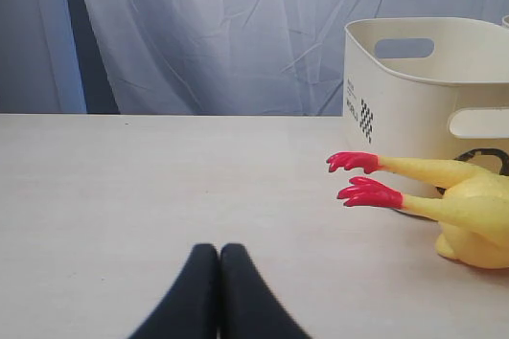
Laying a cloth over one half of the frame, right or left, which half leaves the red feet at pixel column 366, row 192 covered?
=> right
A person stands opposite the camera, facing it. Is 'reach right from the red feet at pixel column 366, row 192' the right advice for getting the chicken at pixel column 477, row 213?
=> no
